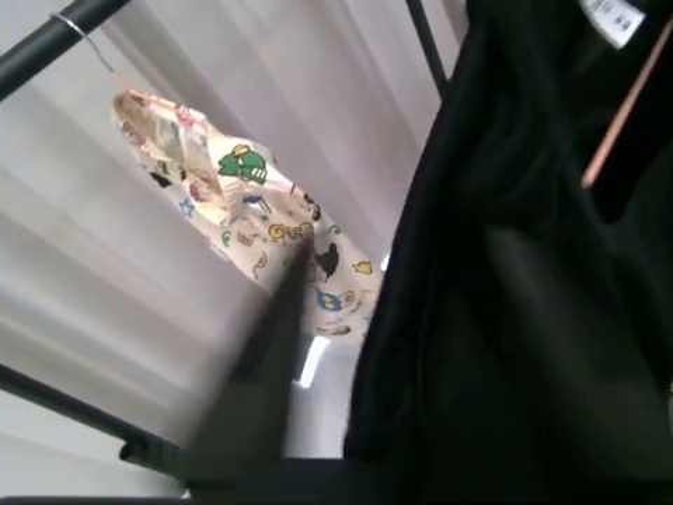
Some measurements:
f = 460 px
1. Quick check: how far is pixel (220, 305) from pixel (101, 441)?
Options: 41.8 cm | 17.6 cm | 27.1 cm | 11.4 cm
41.8 cm
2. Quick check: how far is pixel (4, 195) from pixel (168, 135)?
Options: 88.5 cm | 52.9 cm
52.9 cm
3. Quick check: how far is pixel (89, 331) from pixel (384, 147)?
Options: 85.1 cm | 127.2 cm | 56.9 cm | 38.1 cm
85.1 cm
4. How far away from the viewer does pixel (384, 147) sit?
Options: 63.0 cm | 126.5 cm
126.5 cm
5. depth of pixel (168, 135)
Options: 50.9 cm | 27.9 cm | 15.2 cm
50.9 cm
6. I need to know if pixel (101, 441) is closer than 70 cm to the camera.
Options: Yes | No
No
